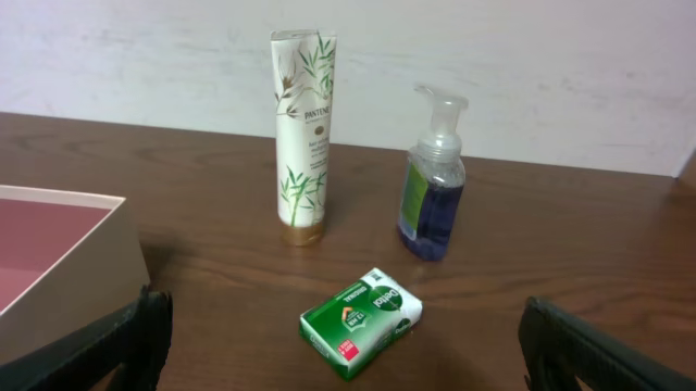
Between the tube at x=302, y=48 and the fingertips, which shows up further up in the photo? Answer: The tube at x=302, y=48.
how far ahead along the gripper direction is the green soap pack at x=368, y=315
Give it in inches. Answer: 5.3in.
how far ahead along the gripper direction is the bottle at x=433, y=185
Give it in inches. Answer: 9.1in.
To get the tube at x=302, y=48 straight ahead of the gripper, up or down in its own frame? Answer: Up.
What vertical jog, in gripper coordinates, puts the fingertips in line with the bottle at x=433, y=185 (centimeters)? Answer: Down by 5.8cm.
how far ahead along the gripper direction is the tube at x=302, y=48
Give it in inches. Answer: 9.6in.
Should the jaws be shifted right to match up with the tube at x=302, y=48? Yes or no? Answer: No.
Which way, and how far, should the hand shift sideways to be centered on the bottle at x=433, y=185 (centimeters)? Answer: Right by 8.1cm.
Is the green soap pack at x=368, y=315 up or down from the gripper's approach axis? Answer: Down.
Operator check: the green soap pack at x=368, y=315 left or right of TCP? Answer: Right.
